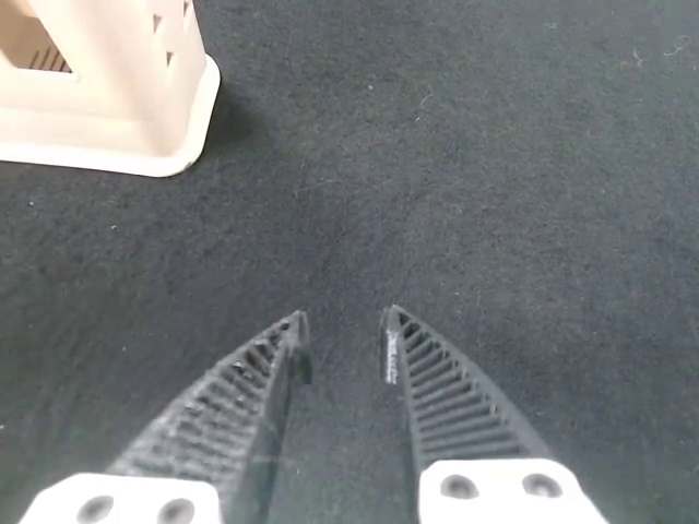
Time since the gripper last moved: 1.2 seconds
1. What's nearer the camera in this picture, the basket at (109, 99) or the surface at (33, 233)? Reply in plain English.
The basket at (109, 99) is closer.
2. Quick one: depth of the surface at (429, 438) (m)? Reply in plain English.
0.090 meters.
3. In this image, is the surface at (607, 120) over 0.3 meters away from the camera? (yes/no)
no
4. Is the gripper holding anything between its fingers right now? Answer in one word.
No
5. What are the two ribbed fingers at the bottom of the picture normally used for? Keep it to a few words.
Grasping and holding objects
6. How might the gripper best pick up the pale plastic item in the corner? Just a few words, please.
Grip it by an upper edge
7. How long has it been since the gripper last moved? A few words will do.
1.2 seconds
8. Quick one: how much further out is the surface at (366, 81) than the surface at (389, 428) (m)? Reply in plain English.
Approximately 0.058 meters.
